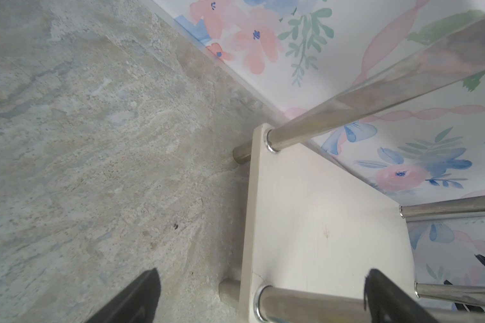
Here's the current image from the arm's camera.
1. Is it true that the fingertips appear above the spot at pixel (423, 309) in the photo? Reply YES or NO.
YES
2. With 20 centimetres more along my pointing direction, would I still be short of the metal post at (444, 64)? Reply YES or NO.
NO
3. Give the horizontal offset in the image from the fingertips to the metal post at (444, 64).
right: 123 millimetres
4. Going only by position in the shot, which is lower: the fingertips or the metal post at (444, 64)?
the fingertips
